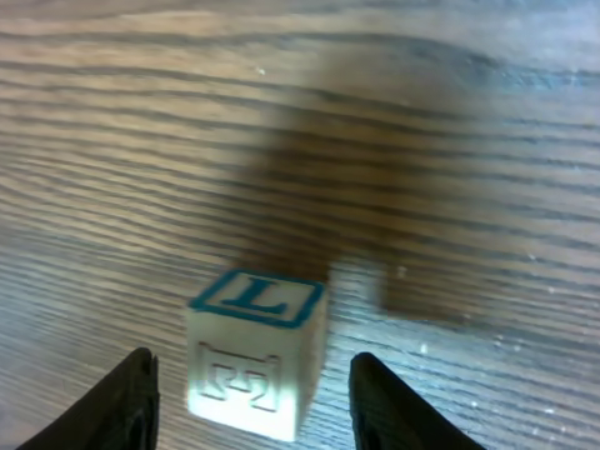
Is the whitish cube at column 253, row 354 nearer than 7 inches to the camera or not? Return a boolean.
True
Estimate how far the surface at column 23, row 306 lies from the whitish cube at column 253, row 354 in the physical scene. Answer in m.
Around 0.120 metres, point to point.
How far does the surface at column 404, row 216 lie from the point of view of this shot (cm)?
I'd estimate 11.0 centimetres.
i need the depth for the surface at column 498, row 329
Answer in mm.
It's 110 millimetres away.
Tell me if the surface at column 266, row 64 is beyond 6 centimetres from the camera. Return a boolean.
True
